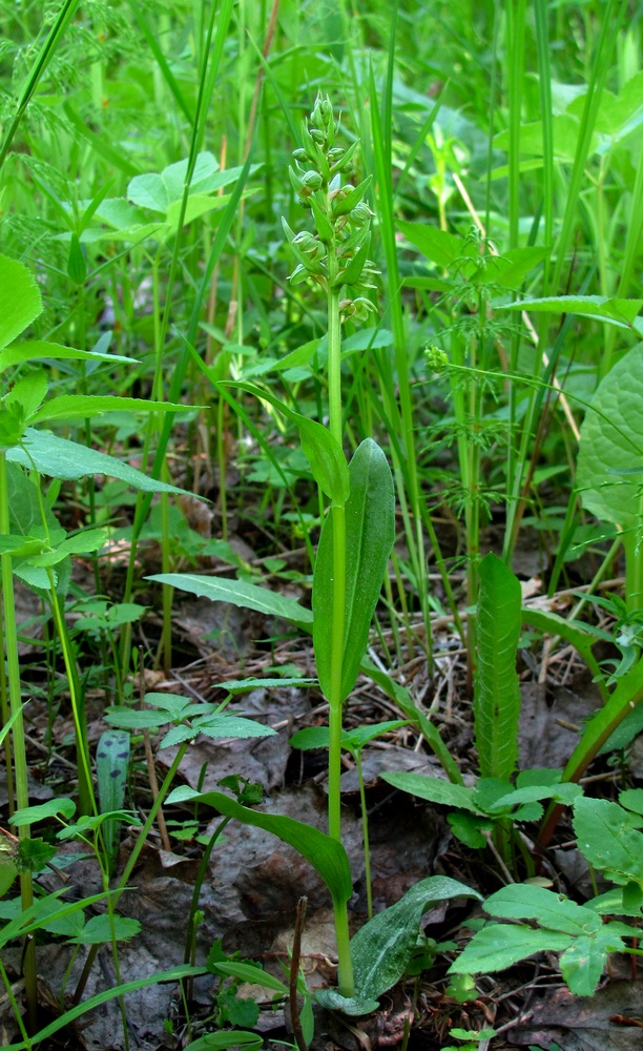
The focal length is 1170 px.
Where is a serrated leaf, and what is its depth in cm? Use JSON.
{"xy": [497, 670], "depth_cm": 40.1}
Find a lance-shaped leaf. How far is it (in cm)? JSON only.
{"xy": [358, 564], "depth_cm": 36.8}
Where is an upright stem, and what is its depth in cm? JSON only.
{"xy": [336, 552], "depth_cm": 34.4}
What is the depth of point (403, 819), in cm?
42.3
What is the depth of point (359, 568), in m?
0.368
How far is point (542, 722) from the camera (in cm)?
47.1
